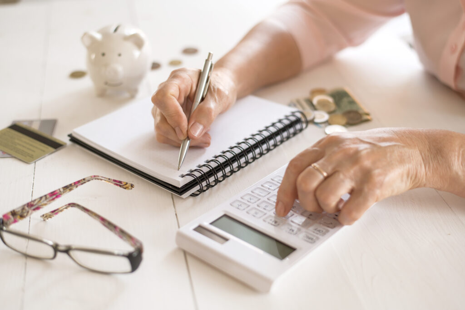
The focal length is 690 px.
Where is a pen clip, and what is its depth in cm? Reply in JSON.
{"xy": [207, 81], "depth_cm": 72.7}
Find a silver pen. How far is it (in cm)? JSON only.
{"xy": [196, 101], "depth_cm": 71.7}
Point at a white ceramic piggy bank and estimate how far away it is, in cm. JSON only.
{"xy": [116, 58], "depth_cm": 81.4}
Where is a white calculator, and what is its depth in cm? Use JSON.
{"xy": [256, 234], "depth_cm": 61.0}
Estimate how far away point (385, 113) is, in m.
0.814
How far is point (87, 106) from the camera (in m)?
0.842
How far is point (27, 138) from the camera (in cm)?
76.9
